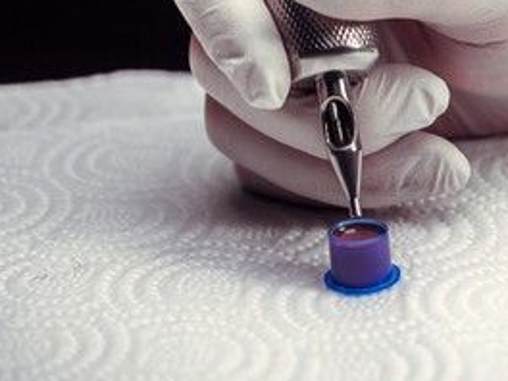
**Question:** width check, the blue ink cap at 360,256 vs 3 centimeters: is it wider
A) Yes
B) No
**Answer:** B)

